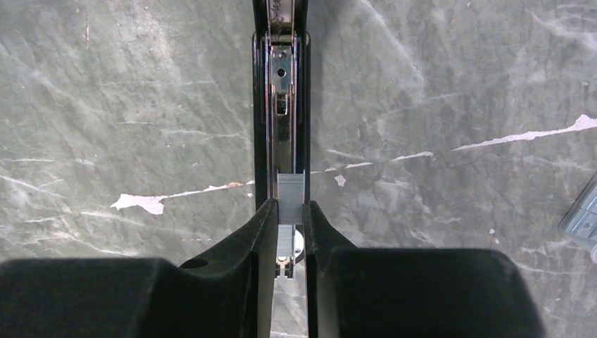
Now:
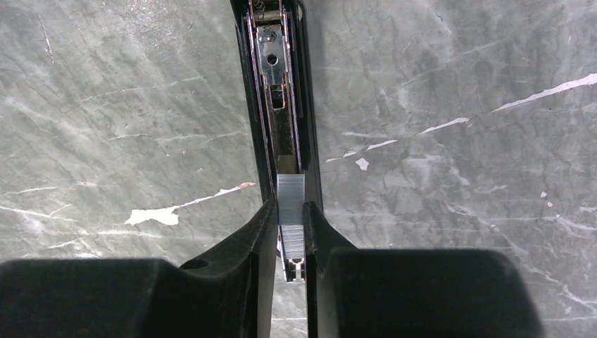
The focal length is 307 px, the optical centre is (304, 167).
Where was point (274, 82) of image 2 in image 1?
[280, 92]
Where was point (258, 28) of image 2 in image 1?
[273, 46]
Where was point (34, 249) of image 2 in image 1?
[11, 221]
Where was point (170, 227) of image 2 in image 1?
[153, 216]
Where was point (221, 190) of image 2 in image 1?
[210, 186]
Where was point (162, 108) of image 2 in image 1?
[174, 103]
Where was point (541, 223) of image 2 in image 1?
hidden
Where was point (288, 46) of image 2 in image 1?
[296, 63]
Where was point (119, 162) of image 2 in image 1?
[121, 145]
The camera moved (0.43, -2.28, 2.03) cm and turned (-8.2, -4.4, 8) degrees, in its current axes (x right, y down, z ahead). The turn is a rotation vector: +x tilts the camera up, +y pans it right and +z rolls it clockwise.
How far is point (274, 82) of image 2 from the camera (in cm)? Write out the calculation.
Same point in image 1: (280, 92)
Lens distortion: small
With the camera's turn undone = (280, 92) rotated by (8.2, 4.4, -8) degrees = (289, 47)
Parallax in y = 47 − 82 = -35 px
Pixels from centre = 47 − 167 = -120 px
Depth = (focal length × move down − pixels from centre × move ahead) ÷ parallax = (307 × (-2.28) − (-120) × 2.03) ÷ (-35) = (-699.96 − (-243.6)) ÷ (-35) = -456.36 ÷ (-35) = 13.0 cm
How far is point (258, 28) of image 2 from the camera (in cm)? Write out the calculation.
Same point in image 1: (273, 46)
Lens distortion: small
With the camera's turn undone = (273, 46) rotated by (8.2, 4.4, -8) degrees = (275, -3)
Parallax in y = -3 − 28 = -31 px
Pixels from centre = -3 − 167 = -170 px
Depth = (focal length × move down − pixels from centre × move ahead) ÷ parallax = (307 × (-2.28) − (-170) × 2.03) ÷ (-31) = (-699.96 − (-345.1)) ÷ (-31) = -354.86 ÷ (-31) = 11.4 cm
